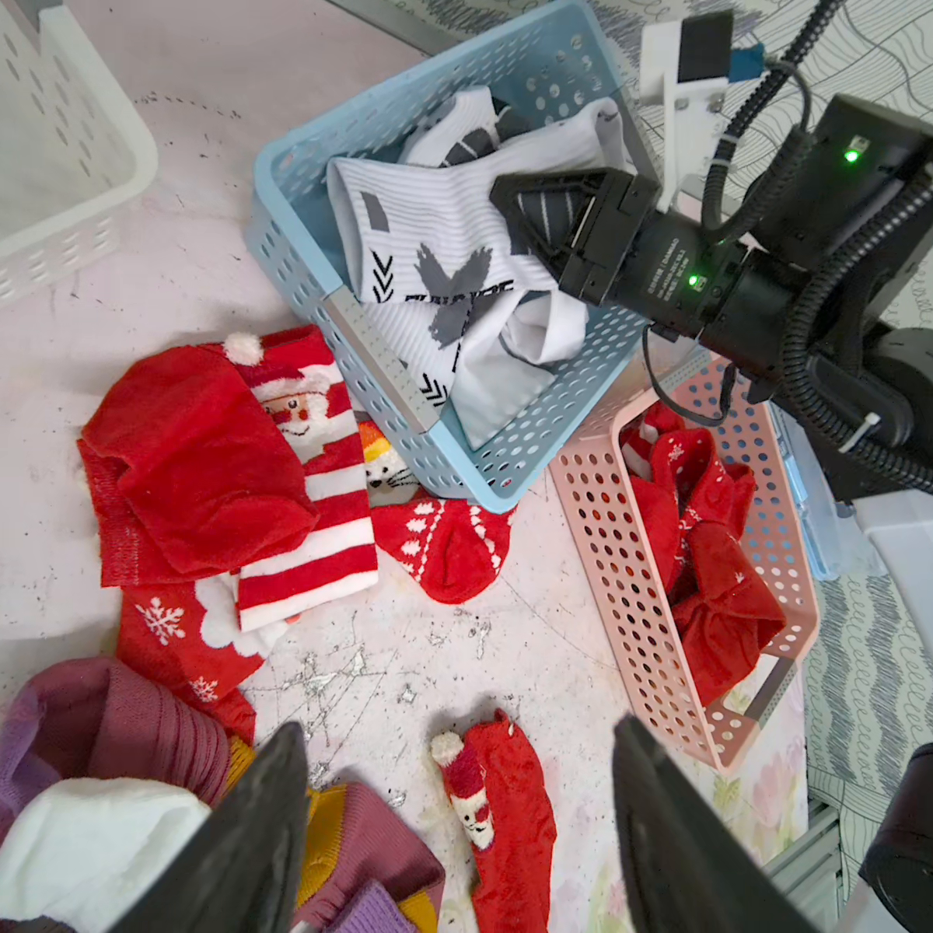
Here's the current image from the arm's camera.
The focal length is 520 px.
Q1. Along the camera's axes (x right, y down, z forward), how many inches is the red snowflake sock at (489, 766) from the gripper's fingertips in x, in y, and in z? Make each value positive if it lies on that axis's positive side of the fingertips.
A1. (0.8, 6.2, 11.0)

